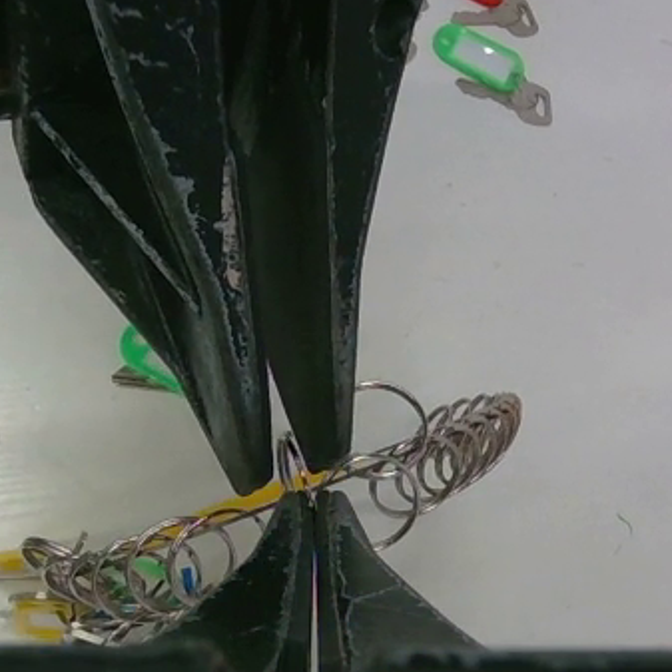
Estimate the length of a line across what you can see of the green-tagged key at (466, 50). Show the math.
Real size ≈ 4.9 cm
Edge pixels: (435, 35), (522, 79)
Apparent size = sqrt((522 - 435)^2 + (79 - 35)^2) = 97 px
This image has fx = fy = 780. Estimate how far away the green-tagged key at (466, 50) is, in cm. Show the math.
Depth = focal length * real size / apparent size = 780 * 4.9 / 97 = 39.4 cm
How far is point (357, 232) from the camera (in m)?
0.13
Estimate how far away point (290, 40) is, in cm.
12.2
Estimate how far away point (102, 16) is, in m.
0.10
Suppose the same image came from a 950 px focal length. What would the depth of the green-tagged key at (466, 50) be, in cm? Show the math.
Depth = focal length * real size / apparent size = 950 * 4.9 / 97 = 48.0 cm
